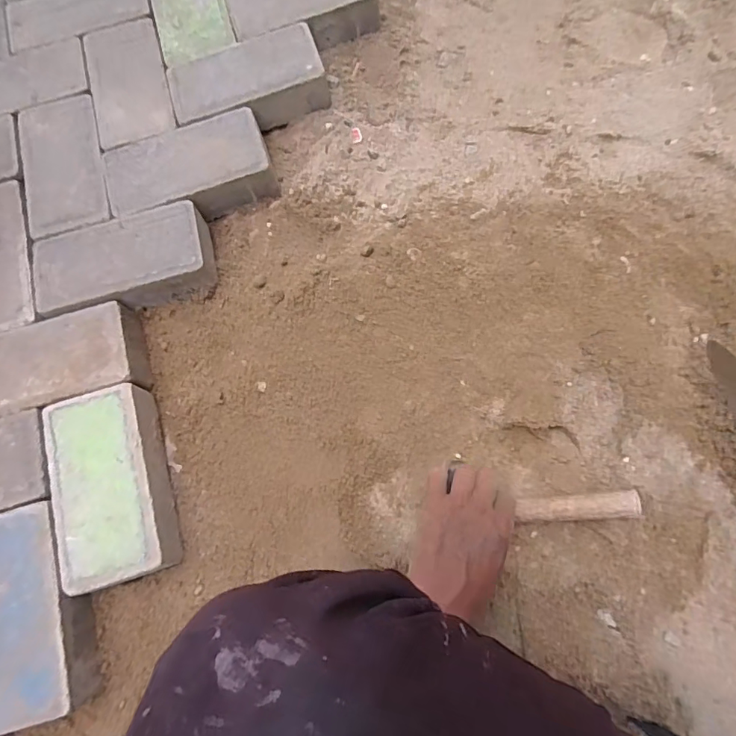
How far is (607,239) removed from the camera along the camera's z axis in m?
0.614

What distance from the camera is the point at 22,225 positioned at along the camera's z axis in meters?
0.616

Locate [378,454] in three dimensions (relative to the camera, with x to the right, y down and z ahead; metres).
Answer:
(0.012, 0.102, 0.568)

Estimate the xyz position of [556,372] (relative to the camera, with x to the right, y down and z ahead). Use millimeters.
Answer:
(223, 6, 571)

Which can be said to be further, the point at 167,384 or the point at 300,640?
the point at 167,384

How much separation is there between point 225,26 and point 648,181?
0.625m

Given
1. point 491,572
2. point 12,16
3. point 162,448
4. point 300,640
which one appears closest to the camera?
point 300,640

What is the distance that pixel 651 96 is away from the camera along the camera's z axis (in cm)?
67.7

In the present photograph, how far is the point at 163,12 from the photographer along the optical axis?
0.696m

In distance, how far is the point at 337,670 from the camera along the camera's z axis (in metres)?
0.153

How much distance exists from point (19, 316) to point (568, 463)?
2.215ft

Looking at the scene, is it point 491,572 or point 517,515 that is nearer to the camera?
point 491,572

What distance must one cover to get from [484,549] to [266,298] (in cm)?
39.2

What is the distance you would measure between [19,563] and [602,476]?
63.6 cm

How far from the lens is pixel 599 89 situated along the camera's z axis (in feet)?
2.246

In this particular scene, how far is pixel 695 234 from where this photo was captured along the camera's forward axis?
604 millimetres

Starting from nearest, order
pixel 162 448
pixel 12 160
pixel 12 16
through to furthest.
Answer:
pixel 162 448 → pixel 12 160 → pixel 12 16

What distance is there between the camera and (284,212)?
25.92 inches

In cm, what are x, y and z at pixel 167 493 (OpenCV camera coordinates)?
(-23.2, 14.6, 55.9)

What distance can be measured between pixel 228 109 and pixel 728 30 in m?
0.725

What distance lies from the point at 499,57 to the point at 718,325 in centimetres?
48.7

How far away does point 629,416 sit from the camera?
553 millimetres
